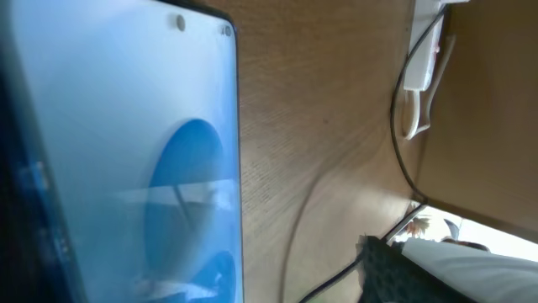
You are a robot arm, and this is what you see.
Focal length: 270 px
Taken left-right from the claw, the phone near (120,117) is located 3.9 cm to the left.
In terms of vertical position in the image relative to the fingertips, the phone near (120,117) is further up.
